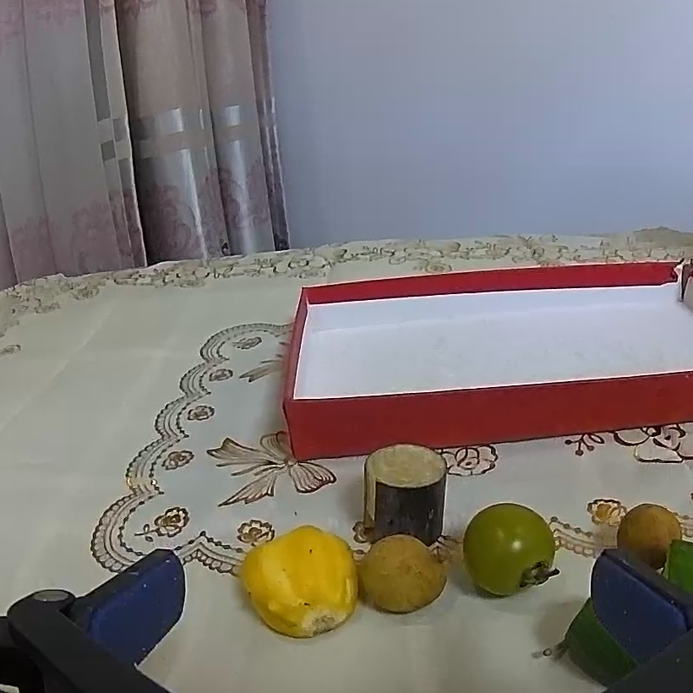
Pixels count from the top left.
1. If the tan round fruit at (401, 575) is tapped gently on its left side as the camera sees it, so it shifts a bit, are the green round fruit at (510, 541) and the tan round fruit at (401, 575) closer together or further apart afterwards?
Closer together.
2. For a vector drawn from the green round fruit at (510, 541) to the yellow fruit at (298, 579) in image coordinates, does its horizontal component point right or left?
Left.
